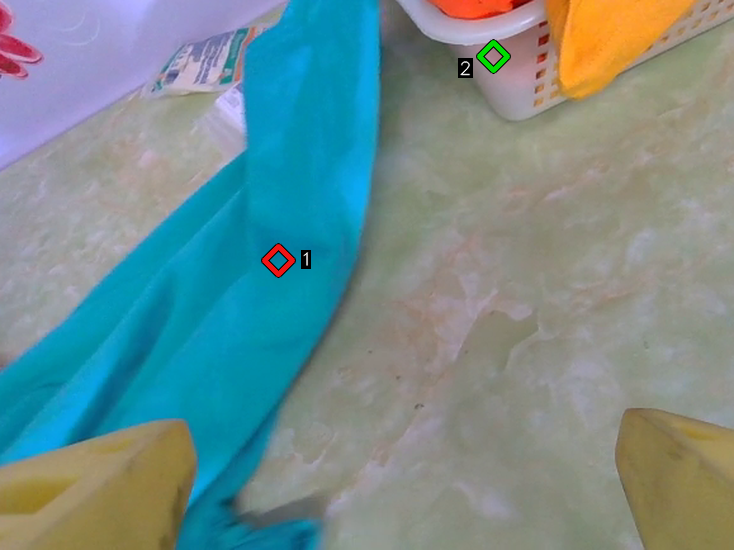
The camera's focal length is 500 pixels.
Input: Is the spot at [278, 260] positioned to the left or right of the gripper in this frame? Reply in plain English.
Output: Left, that's it.
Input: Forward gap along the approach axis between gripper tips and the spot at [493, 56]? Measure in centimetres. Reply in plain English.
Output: It's 20.7 cm.
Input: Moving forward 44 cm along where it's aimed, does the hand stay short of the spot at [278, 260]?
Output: no
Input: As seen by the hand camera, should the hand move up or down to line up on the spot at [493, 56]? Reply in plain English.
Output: Shift up, then it points at the spot at [493, 56].
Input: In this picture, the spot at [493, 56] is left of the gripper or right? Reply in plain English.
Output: That's right.
